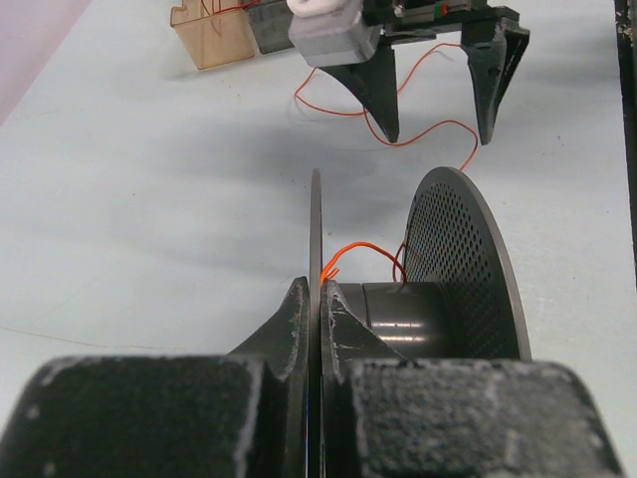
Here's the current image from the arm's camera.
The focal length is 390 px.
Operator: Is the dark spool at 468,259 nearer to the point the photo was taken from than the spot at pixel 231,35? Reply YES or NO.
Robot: YES
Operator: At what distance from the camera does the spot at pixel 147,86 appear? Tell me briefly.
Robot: Somewhere near 0.482 m.
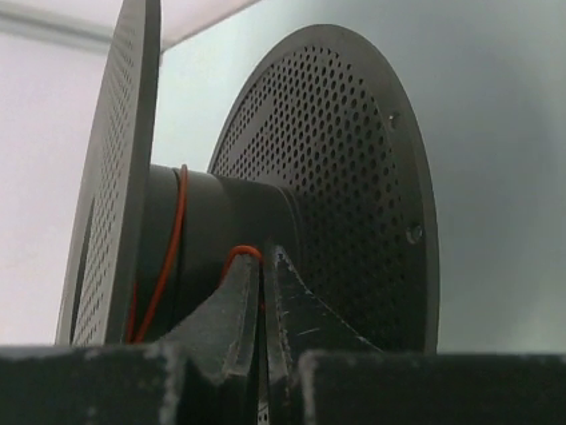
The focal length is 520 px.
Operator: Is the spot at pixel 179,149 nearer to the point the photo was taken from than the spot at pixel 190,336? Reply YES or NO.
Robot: NO
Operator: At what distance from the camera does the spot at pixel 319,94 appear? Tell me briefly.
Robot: Somewhere near 0.179 m.
